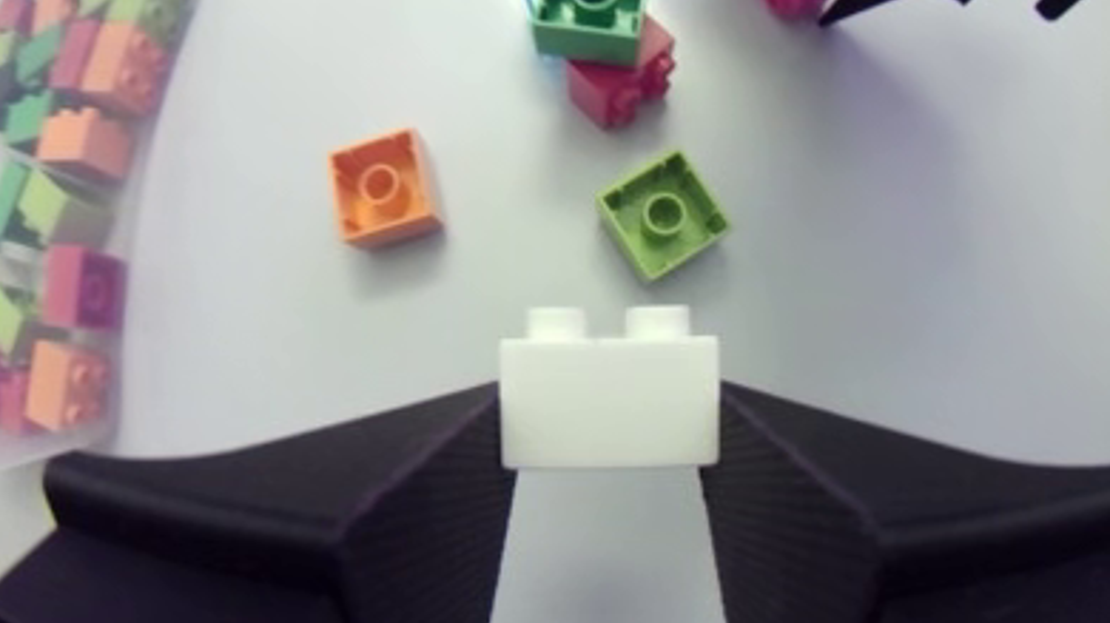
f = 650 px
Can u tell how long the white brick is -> 33 mm
